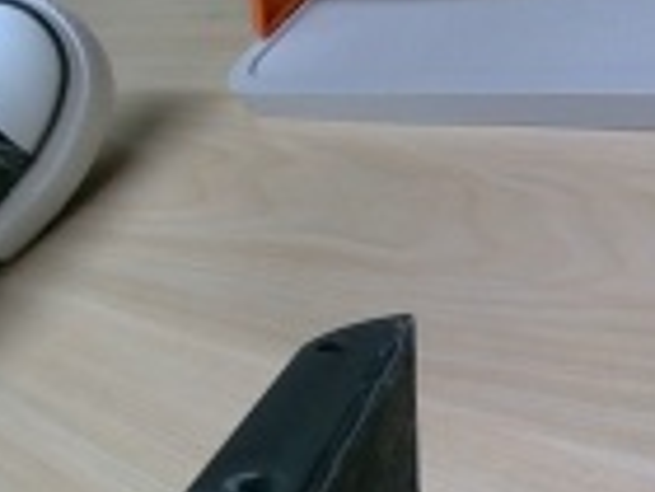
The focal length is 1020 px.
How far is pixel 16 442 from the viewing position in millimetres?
326

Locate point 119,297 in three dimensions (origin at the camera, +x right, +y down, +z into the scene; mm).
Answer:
(-64, 17, 355)

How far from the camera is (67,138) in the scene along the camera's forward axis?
40.0 centimetres

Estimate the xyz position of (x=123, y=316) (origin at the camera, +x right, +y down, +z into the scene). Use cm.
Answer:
(-6.1, 2.3, 34.4)

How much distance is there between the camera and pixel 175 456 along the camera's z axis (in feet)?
0.895

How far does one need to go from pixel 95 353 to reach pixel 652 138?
18.3 cm

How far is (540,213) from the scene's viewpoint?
25.8 centimetres

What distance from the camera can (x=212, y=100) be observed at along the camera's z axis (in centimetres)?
42.9

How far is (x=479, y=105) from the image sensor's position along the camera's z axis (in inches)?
11.78

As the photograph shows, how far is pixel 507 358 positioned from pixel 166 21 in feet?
1.174

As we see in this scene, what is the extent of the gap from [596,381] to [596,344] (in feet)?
0.036

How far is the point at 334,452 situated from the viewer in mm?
78

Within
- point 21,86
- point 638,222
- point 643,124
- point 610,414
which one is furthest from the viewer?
point 21,86

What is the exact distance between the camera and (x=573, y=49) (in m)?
0.283

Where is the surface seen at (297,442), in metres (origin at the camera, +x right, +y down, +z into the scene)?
(-0.002, 0.015, 0.079)

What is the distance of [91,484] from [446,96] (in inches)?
5.75

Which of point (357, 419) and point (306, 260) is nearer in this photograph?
point (357, 419)

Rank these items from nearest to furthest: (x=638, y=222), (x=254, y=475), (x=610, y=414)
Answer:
1. (x=254, y=475)
2. (x=610, y=414)
3. (x=638, y=222)

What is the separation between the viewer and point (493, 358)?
0.750ft

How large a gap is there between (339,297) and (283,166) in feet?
0.286

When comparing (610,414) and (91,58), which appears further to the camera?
(91,58)

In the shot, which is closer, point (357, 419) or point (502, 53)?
point (357, 419)

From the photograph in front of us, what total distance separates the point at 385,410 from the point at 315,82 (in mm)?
284
